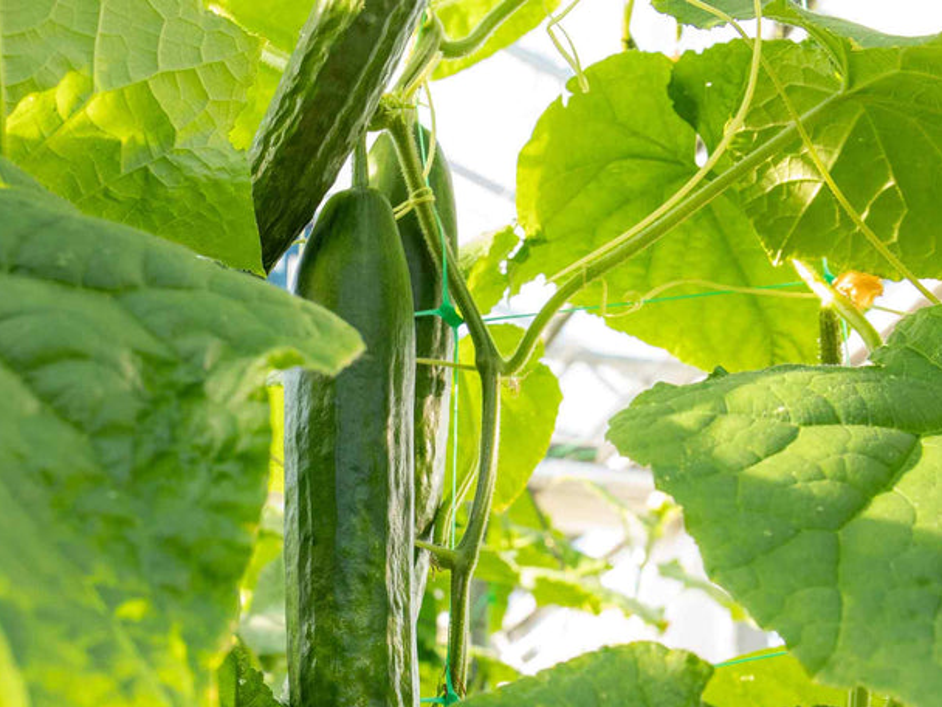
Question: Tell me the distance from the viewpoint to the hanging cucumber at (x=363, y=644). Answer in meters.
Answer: 0.621 m.

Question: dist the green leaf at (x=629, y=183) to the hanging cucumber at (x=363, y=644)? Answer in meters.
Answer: 0.349 m.

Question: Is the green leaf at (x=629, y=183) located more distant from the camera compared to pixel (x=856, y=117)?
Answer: Yes.

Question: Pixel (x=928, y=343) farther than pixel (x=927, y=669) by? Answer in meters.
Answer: 0.118 m.

